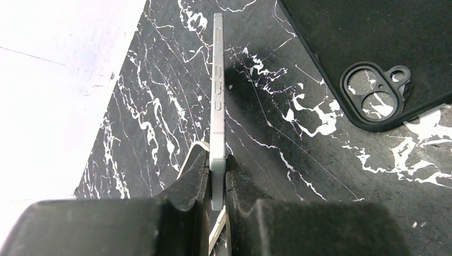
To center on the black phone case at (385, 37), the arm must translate right.
